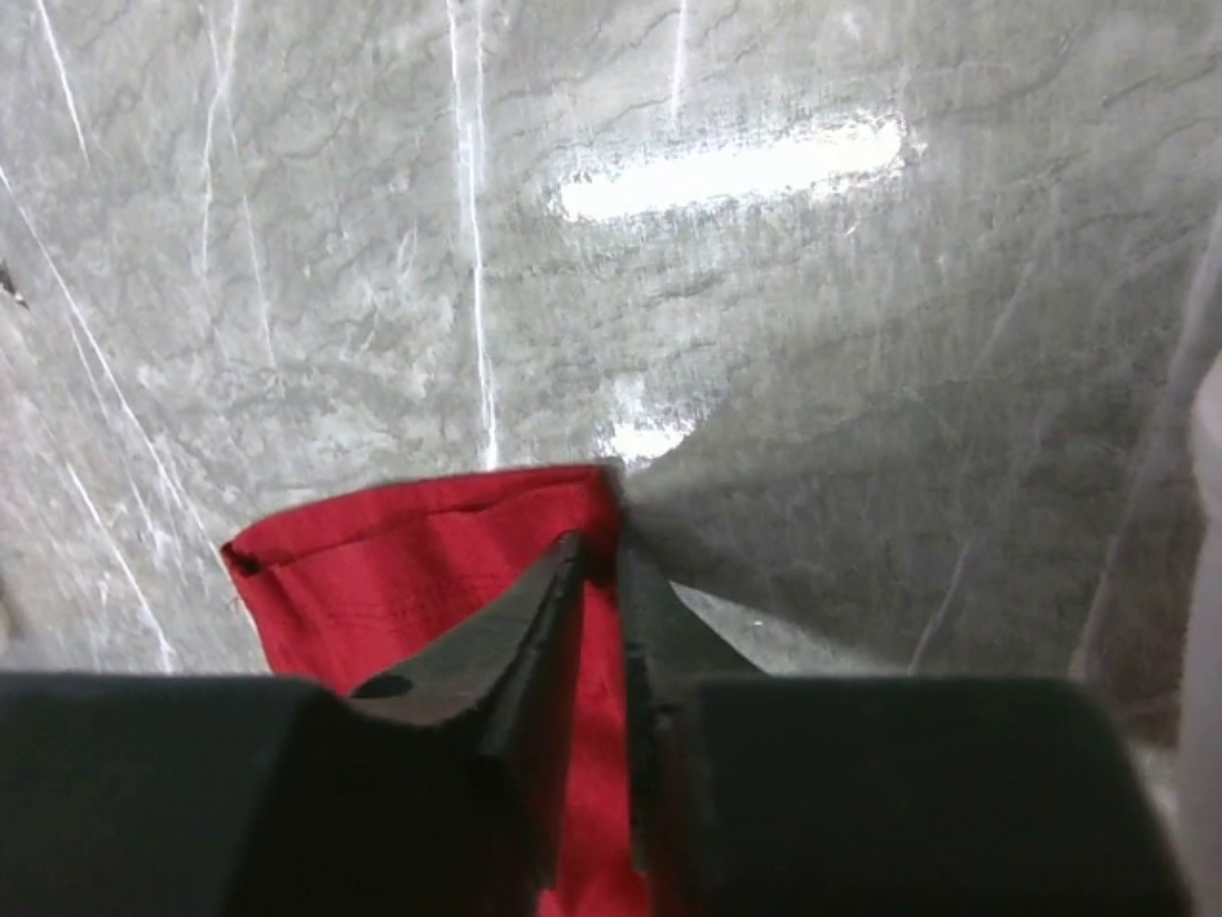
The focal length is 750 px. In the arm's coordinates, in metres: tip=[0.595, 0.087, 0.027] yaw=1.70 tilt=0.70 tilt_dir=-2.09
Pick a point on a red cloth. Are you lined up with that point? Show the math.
Red cloth: pixel (350, 581)
Where the gripper would land if it went straight down: (607, 541)
Error right in the image ≈ -0.091 m
Error up in the image ≈ -0.046 m
Image right, in the arm's axes = (cos(yaw), sin(yaw)) = (cos(1.70), sin(1.70)) = (-0.129, 0.992)
Image up, in the arm's axes = (-sin(yaw), cos(yaw)) = (-0.992, -0.129)
Move = error right · image right + error up · image up = -0.091 · (-0.129, 0.992) + (-0.046) · (-0.992, -0.129) = (0.057, -0.084) m
New position = tip + move = (0.595, 0.087) + (0.057, -0.084) = (0.652, 0.003) m
Length of the move = √(0.057² + (-0.084)²) = 0.102 m
Lined up (within 0.02 m)? 0.102 ≥ 0.02, so no
